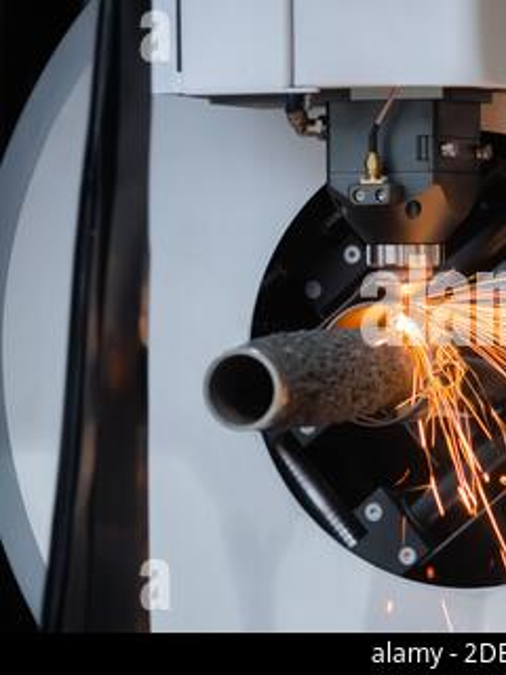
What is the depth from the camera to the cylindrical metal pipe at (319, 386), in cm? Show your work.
Opposite edges: (204, 384), (410, 372)
True size across the view ≈ 19.0 cm
Size in the image = √((410 − 204)² + (384 − 372)²) = 206 px
Focal length ≈ 1660 px
Depth = focal length × true size ÷ size in the image = 1660 × 19.0 ÷ 206 = 153.1 cm
